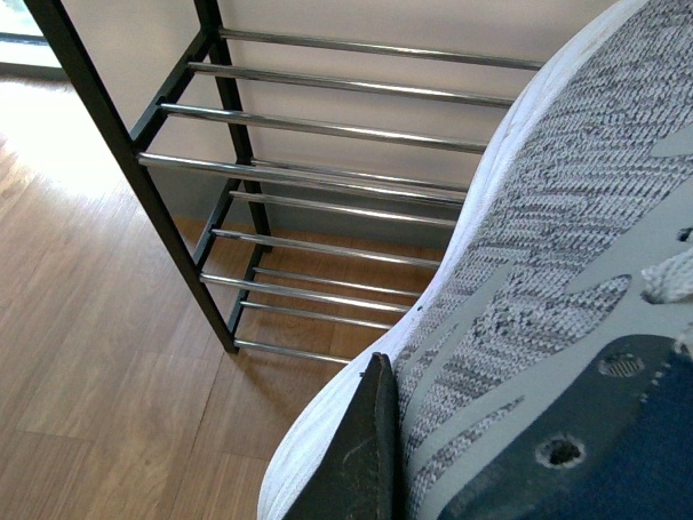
Is it the case that the spot at column 93, row 404 is closer to the camera than the spot at column 480, row 425?
Answer:
No.
Estimate the camera's range to the spot at column 587, row 426. Use centimetres. Reply in plain English.
Answer:
The depth is 5.9 centimeters.
How far is the spot at column 93, row 404 located from the spot at column 587, row 426 (centimetres)? Reply in plain English.
Answer:
Around 75.5 centimeters.
